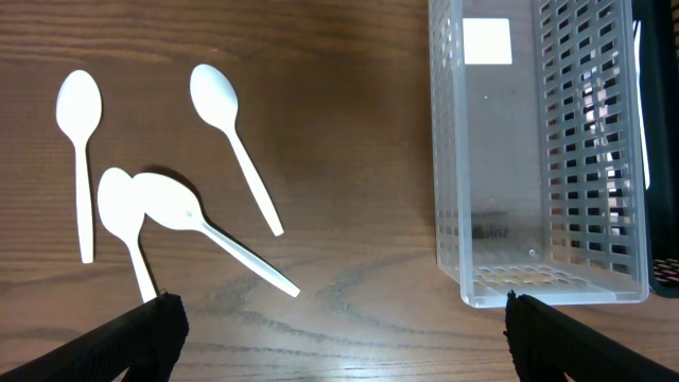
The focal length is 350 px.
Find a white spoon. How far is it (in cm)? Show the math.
Location: (79, 100)
Edges: (79, 70), (79, 239)
Span in pixels = 239 - 70 = 169 px
Real span: about 14.8 cm
Distance from the camera = focal length * real span / span in pixels = 350 * 14.8 / 169 = 30.7 cm
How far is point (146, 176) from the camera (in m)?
0.30
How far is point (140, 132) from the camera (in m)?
0.30
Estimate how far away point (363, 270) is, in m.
0.31
